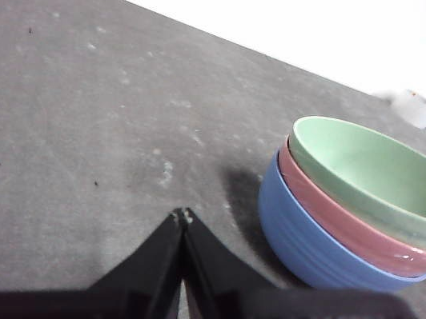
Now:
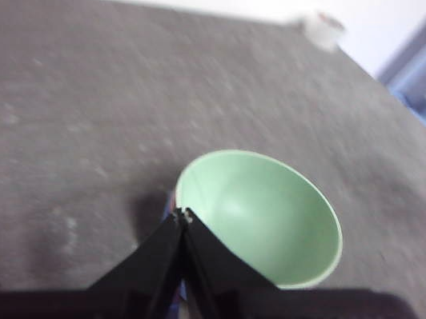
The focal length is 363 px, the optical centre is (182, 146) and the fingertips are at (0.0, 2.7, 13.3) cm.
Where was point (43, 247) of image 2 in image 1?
[141, 173]
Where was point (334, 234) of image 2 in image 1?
out of view
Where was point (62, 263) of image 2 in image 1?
[156, 191]
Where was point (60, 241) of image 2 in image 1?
[156, 175]
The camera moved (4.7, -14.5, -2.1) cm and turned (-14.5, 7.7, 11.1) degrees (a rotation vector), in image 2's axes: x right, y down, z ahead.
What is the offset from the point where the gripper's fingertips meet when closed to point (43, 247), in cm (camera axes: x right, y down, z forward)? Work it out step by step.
Same point in image 1: (141, 173)
Lens distortion: small
Without the rotation = (141, 173) rotated by (14.5, -7.7, -11.1) degrees = (87, 93)
Parallax in y = 93 - 247 = -154 px
Pixels from centre = 93 - 146 = -53 px
Depth = (focal length * move down - pixels from centre * move ahead) / parallax = (363 * (-14.5) - (-53) * (-2.1)) / (-154) = (-5263.5 - 111.3) / (-154) = -5374.8 / (-154) = 34.9 cm
Right of the camera: about -13.2 cm
Down from the camera: about 9.6 cm
From the fingertips = (right, down, depth) - fingertips = (-13.2, 9.6, 34.9) - (0.0, 2.7, 13.3) = (-13.2, 6.9, 21.6) cm
Between the fingers? no
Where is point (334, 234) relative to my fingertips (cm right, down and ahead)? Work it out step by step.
Same point in image 1: out of view, so can't triangulate
Estimated depth: about 33.0 cm
Right of the camera = (x - centre x) * depth / focal length = (334 - 182) * 33.0 / 363 = 13.8 cm
Down from the camera = (y - centre y) * depth / focal length = (234 - 146) * 33.0 / 363 = 8.0 cm
From the fingertips = (right, down, depth) - fingertips = (13.8, 8.0, 33.0) - (0.0, 2.7, 13.3) = (13.8, 5.3, 19.7) cm
Between the fingers? no
